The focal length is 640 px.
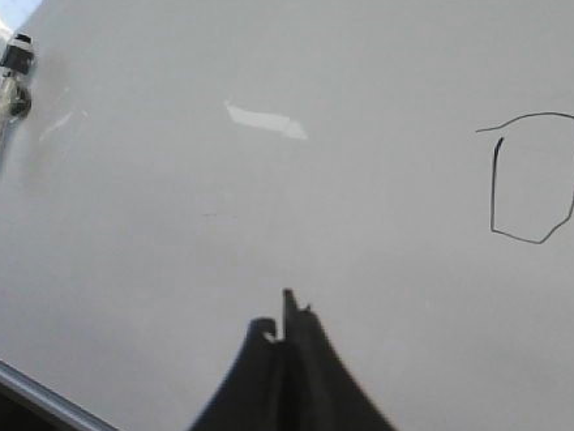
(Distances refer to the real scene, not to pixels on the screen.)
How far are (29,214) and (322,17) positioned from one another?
1.078ft

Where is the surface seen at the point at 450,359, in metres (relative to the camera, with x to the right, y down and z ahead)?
(0.103, 0.091, 0.414)

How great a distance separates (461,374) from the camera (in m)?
0.410

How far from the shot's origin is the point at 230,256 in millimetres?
496

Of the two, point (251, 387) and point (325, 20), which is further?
point (325, 20)

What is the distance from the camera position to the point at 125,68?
21.83 inches

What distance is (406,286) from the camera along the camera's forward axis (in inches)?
17.00

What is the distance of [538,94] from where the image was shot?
405 millimetres

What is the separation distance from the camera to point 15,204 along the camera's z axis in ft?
1.993

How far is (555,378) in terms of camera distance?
1.267ft

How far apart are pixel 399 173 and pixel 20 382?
40.3 cm

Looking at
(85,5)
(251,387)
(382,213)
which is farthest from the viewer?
(85,5)

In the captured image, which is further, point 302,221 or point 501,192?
point 302,221

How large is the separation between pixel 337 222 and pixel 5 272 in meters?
0.342

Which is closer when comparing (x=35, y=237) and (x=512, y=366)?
(x=512, y=366)

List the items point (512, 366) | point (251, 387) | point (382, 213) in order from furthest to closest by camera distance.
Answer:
point (382, 213) > point (512, 366) > point (251, 387)

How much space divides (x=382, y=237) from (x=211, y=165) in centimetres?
15.3

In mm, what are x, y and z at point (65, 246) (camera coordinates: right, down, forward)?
(-198, 27, 575)

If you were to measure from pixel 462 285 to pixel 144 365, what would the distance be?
26.7cm

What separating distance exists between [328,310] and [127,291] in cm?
18.4

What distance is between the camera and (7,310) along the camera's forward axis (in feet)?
2.001

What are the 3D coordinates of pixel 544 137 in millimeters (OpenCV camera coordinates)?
(160, -48, 402)

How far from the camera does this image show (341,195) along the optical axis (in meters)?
0.459
